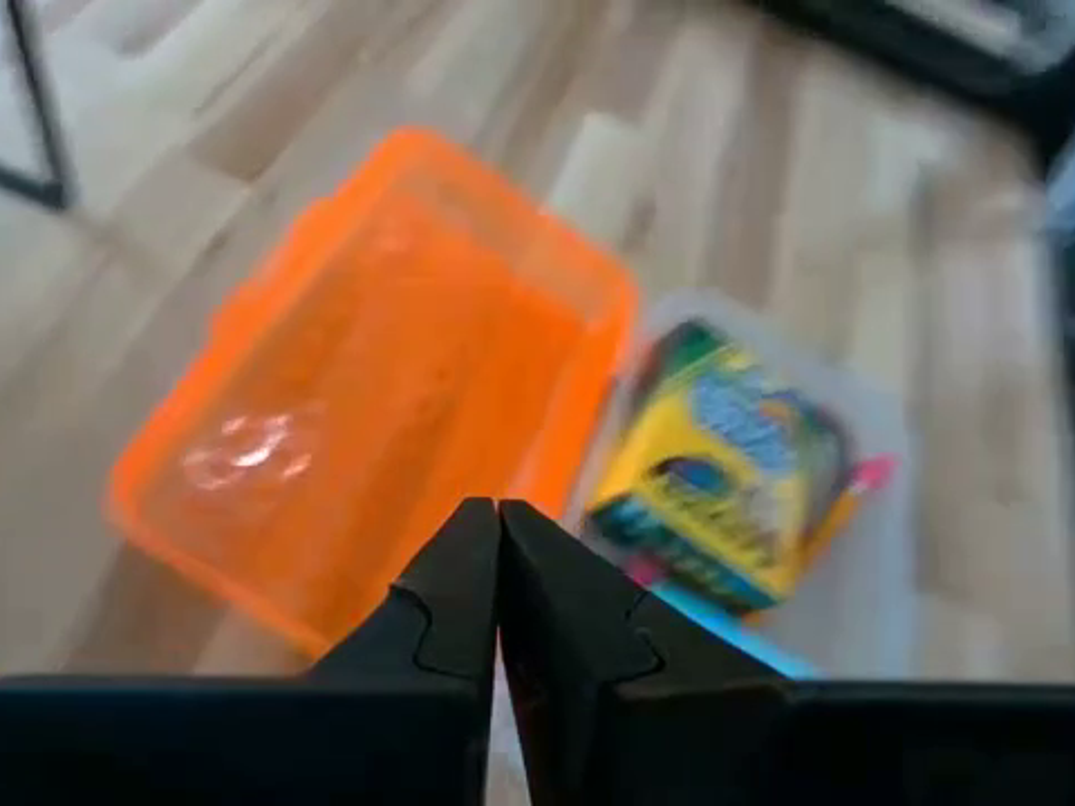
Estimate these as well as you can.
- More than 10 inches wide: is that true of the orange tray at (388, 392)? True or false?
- false
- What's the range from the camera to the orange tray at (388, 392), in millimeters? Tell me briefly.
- The camera sees the orange tray at (388, 392) at a depth of 308 millimeters.
